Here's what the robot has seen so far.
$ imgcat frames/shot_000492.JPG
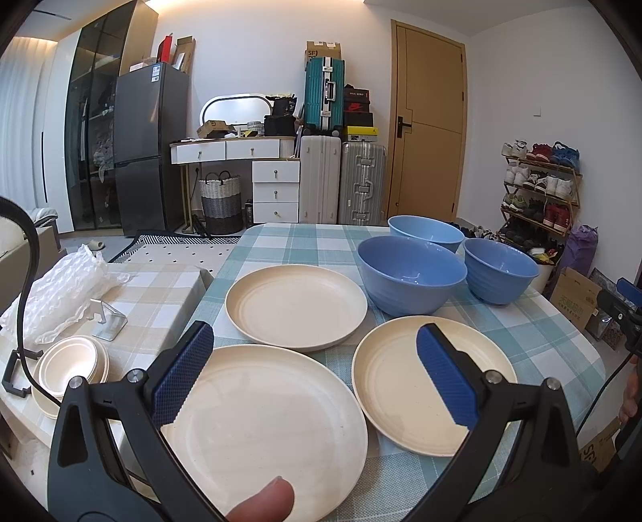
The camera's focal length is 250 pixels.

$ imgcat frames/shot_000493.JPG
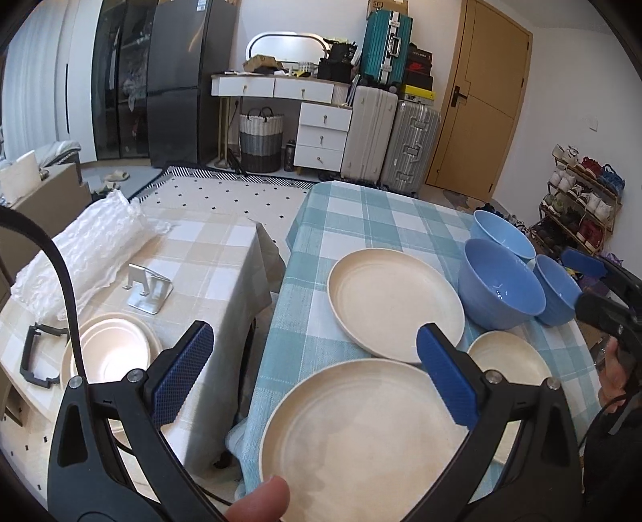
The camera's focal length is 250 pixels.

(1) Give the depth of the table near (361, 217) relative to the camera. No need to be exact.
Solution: 0.5 meters
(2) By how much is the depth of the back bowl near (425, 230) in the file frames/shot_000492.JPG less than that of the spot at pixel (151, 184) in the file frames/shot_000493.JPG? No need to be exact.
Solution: 1.0 meters
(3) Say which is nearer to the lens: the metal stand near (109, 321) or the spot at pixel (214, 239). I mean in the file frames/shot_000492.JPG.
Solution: the metal stand near (109, 321)
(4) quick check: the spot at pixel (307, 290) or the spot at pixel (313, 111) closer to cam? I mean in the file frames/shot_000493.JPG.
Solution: the spot at pixel (307, 290)
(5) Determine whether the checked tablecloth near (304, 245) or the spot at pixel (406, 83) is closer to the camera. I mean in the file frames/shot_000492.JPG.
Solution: the checked tablecloth near (304, 245)
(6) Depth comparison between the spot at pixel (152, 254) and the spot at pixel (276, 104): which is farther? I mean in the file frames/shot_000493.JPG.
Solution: the spot at pixel (276, 104)
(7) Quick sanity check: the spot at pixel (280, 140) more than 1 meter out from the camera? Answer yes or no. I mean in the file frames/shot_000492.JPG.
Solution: yes
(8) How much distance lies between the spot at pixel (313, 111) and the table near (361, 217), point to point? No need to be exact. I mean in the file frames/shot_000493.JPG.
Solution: 1.5 meters
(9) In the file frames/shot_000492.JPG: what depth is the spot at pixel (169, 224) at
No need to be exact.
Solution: 2.0 meters
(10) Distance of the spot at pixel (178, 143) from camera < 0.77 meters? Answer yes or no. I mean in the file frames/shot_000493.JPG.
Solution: no
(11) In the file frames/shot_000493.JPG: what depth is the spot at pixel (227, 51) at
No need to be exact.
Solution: 1.6 meters
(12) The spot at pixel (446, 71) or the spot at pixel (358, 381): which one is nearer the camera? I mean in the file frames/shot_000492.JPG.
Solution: the spot at pixel (358, 381)
